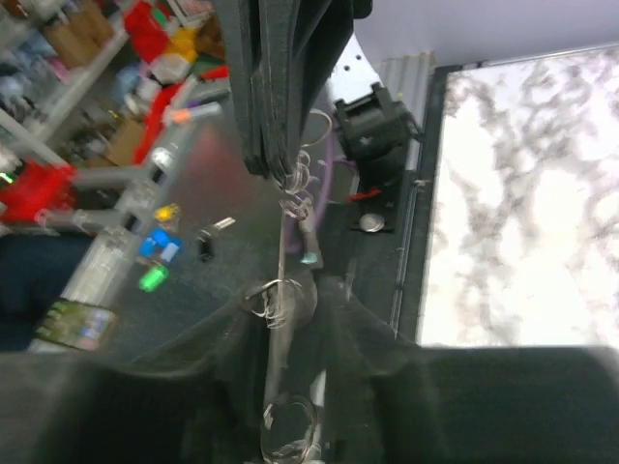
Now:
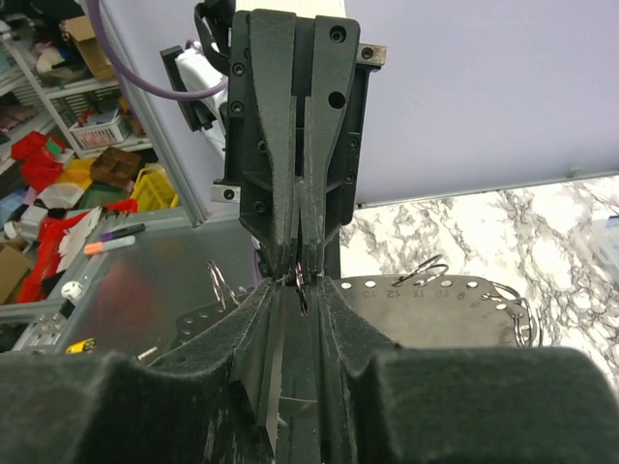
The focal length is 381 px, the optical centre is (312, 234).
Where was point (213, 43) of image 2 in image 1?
out of view
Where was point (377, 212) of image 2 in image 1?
[503, 71]
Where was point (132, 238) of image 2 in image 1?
[217, 104]
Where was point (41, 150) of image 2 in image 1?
[147, 19]
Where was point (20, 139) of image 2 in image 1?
[131, 10]
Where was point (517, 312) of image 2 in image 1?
out of view
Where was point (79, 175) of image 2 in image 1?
[183, 45]
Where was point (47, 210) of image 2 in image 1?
[158, 83]
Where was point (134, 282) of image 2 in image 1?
[218, 151]
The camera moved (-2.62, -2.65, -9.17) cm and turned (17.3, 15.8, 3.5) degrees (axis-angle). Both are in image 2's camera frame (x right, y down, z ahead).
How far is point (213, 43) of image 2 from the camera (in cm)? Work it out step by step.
In image 1: out of view, so can't triangulate
Depth ≈ 27.0 cm
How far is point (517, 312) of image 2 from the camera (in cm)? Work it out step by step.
In image 1: out of view, so can't triangulate
Depth ≈ 55.8 cm
